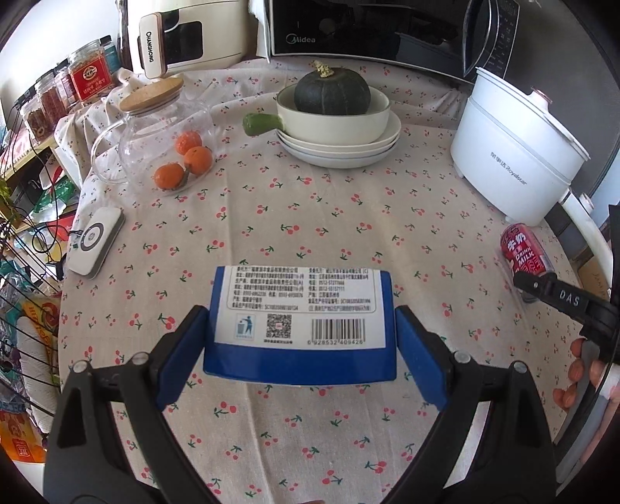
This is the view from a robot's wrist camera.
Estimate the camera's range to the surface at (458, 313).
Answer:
177 millimetres
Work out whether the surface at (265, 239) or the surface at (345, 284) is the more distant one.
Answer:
The surface at (265, 239)
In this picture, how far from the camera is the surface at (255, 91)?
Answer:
324 millimetres
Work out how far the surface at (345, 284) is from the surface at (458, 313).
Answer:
149 millimetres
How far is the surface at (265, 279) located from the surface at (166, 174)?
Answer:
223 millimetres
